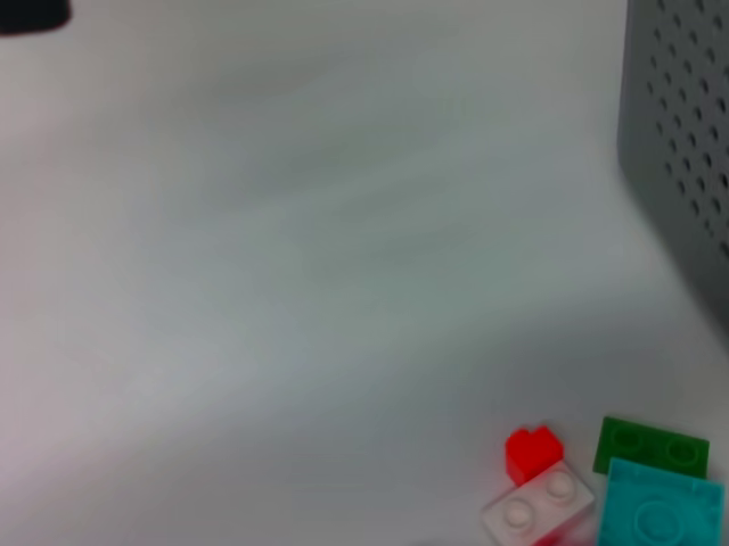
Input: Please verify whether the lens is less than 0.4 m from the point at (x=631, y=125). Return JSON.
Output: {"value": true}
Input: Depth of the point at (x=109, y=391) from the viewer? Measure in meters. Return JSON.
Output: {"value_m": 0.279}
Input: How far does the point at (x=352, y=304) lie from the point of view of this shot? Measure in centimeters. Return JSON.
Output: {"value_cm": 28.6}
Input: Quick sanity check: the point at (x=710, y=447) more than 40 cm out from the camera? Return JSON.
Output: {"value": false}
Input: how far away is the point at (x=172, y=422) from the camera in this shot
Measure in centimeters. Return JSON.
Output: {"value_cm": 26.4}
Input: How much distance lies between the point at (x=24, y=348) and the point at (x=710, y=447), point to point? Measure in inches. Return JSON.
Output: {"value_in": 10.7}
